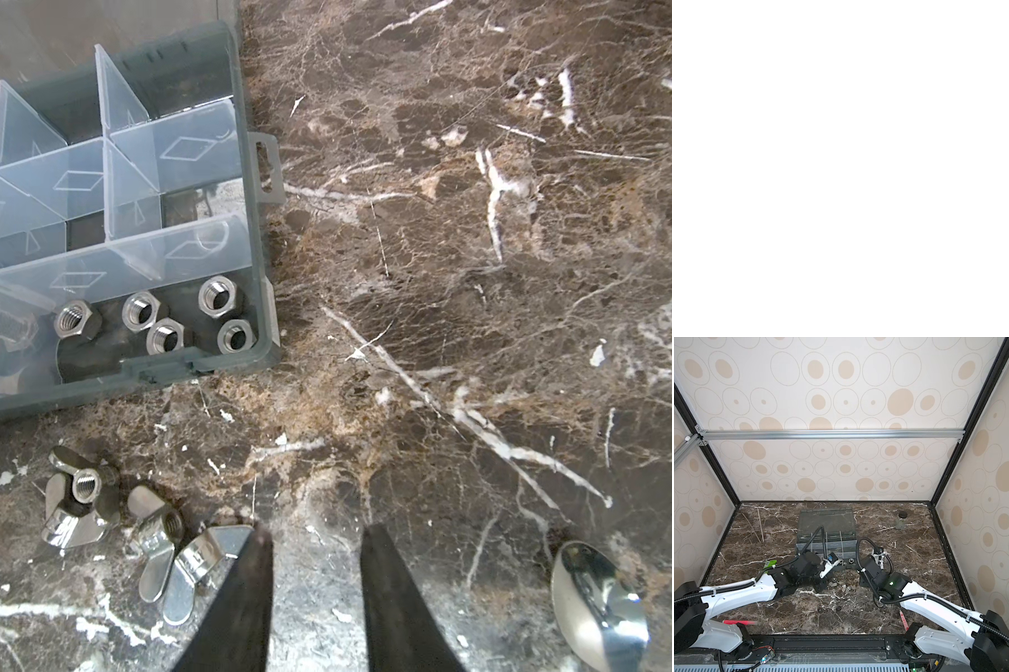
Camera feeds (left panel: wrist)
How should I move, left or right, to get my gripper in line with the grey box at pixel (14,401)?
left
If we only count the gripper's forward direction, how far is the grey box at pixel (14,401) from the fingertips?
10 cm
